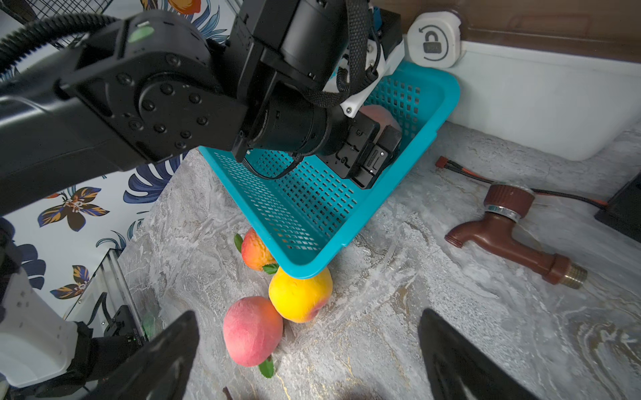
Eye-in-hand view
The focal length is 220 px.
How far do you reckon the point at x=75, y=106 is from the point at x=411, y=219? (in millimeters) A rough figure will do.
322 mm
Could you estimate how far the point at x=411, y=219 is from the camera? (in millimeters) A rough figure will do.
300 mm
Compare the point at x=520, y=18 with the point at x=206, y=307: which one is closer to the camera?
The point at x=520, y=18
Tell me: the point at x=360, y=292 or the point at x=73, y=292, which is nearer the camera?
The point at x=360, y=292
